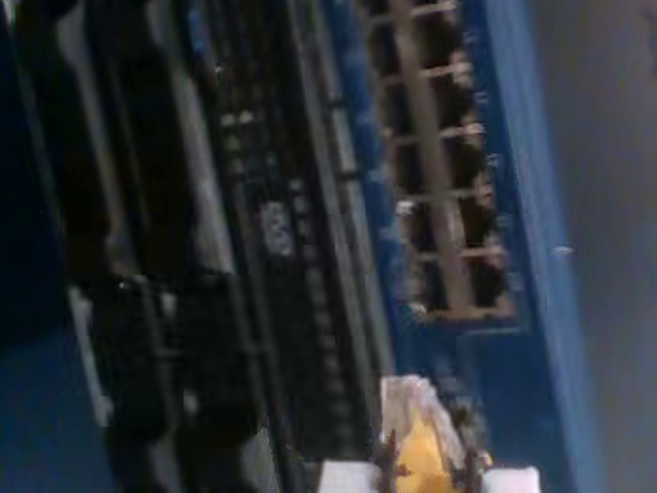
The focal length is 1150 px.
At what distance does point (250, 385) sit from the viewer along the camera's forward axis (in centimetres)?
29.4

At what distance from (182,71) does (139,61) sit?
0.012 metres

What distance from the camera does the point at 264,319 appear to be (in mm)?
288

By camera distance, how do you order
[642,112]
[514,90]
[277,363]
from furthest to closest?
[642,112], [277,363], [514,90]

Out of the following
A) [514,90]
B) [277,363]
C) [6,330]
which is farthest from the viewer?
[6,330]

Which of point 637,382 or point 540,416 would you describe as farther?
point 637,382

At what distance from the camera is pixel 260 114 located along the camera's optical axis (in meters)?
0.277

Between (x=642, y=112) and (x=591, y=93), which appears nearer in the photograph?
(x=591, y=93)

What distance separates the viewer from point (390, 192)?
275 mm

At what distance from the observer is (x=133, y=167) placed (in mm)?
296

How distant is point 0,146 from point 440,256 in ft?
0.712

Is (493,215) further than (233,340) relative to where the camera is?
No

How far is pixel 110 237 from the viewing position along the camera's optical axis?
11.94 inches

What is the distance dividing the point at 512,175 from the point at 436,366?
52 mm

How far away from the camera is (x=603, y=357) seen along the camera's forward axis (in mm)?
287

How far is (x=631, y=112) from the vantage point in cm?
32.4

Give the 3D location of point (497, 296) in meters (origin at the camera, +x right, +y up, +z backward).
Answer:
(0.039, -0.012, -0.267)

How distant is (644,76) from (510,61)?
95 millimetres

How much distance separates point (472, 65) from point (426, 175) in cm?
2.8

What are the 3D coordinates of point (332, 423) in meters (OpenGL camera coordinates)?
(0.001, -0.043, -0.284)

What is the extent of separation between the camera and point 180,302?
29.9cm

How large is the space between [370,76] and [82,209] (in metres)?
0.086

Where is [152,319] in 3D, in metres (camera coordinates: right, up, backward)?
(-0.045, -0.019, -0.304)
